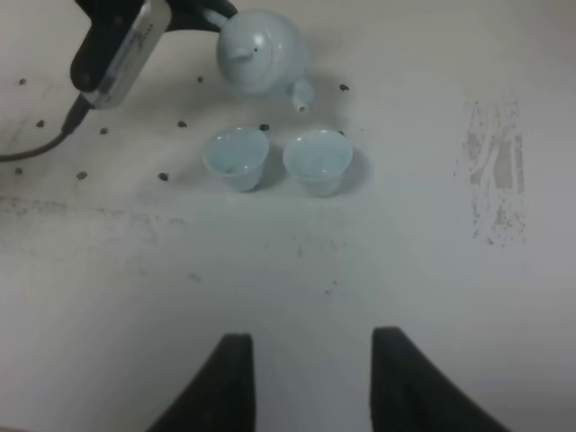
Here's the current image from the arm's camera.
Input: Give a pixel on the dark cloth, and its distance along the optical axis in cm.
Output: I can't spot any dark cloth.
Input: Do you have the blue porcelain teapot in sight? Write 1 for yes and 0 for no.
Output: 1
